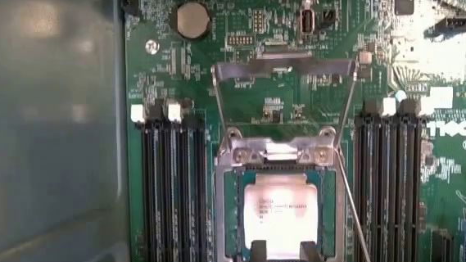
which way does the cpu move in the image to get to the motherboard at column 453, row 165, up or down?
up
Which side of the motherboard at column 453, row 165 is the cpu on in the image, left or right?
left
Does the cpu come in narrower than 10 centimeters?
yes
